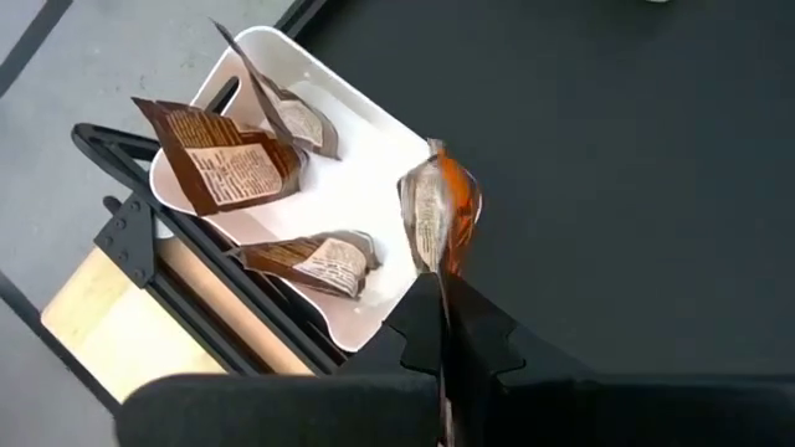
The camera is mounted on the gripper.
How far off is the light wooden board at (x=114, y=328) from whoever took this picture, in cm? About 36.7 cm.
